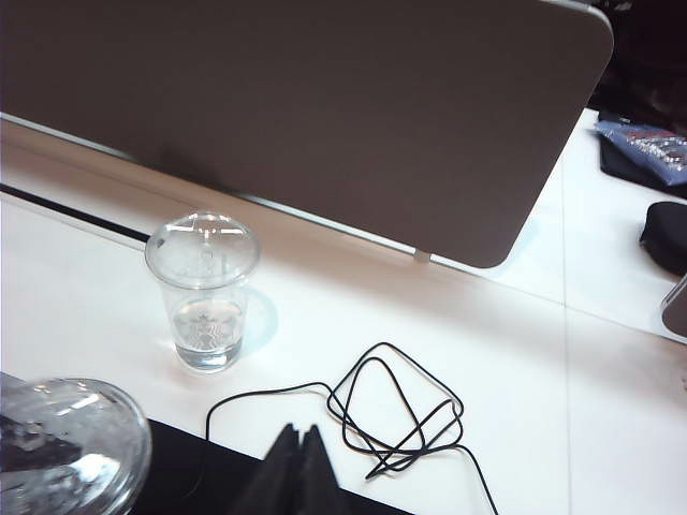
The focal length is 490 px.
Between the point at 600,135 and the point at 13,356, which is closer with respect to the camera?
the point at 13,356

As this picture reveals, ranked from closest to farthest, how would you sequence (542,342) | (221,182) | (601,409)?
(601,409) < (542,342) < (221,182)

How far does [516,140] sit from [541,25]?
0.113 metres

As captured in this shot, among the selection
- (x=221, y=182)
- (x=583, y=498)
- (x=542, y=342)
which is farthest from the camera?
(x=221, y=182)

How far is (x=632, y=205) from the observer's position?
0.874m

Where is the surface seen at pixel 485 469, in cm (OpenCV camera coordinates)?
(13.0, 20.4, 46.9)

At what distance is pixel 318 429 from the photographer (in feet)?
1.477

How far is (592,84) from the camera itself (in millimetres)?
453

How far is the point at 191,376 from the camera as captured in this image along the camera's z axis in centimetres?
49.4

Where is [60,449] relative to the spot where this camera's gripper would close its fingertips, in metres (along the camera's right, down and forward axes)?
(-0.123, 0.051, 0.127)

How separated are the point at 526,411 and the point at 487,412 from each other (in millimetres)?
44

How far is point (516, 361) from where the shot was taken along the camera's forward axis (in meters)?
0.572

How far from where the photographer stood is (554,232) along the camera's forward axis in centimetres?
77.5

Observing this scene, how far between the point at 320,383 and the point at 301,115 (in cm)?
30.6

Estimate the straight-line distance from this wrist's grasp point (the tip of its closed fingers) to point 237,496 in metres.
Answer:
0.369

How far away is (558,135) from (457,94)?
0.358 feet

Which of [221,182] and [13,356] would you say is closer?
[13,356]

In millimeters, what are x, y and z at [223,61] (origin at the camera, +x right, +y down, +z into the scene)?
(-144, -222, 559)

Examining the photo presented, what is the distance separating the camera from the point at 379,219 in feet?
2.105

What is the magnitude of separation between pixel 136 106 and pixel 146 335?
0.315 meters

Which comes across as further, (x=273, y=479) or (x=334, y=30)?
(x=334, y=30)

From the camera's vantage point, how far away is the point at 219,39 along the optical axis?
21.37 inches

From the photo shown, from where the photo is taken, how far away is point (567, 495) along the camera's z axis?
46.3 centimetres

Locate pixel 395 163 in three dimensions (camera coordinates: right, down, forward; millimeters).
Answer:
(54, -109, 575)

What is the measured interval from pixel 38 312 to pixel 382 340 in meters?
0.373

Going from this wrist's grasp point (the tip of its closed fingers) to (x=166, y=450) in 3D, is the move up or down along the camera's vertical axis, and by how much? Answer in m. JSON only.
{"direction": "down", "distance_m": 0.134}

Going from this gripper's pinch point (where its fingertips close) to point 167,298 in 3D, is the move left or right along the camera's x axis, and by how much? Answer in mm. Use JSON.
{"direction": "left", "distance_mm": 147}
